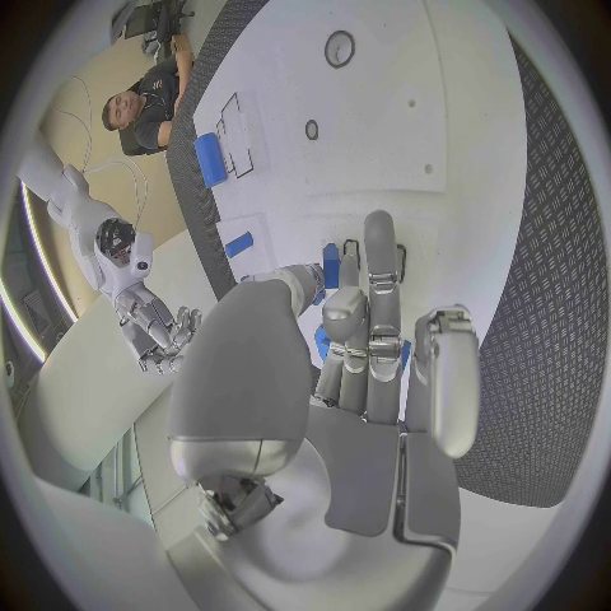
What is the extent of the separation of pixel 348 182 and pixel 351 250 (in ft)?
0.13

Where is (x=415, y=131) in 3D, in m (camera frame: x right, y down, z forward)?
(0.058, -0.075, 0.064)

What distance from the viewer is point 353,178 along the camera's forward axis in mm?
101

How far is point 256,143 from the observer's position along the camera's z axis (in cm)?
13.3

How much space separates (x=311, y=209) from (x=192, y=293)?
1304mm

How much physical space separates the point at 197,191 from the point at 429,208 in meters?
0.40

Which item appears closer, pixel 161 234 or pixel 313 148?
pixel 313 148

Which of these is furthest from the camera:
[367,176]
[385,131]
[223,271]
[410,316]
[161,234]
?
[161,234]

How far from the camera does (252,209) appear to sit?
0.19m

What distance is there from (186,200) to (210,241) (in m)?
0.16

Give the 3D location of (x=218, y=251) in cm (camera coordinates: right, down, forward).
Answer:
(-18.6, -9.2, 32.5)

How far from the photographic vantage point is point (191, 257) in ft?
3.63

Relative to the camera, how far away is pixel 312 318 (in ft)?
0.69

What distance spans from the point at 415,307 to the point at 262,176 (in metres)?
0.17

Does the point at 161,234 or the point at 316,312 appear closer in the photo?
the point at 316,312

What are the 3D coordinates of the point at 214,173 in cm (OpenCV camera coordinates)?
(-12.4, -14.2, 18.5)

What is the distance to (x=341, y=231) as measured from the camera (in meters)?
0.13

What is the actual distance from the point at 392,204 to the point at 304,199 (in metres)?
0.07

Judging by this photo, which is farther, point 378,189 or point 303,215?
point 303,215

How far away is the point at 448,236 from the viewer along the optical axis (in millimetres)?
79

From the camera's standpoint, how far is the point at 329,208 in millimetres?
126

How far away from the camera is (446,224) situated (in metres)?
0.08

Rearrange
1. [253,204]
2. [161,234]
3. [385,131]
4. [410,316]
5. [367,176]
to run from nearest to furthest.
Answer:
[385,131]
[367,176]
[410,316]
[253,204]
[161,234]
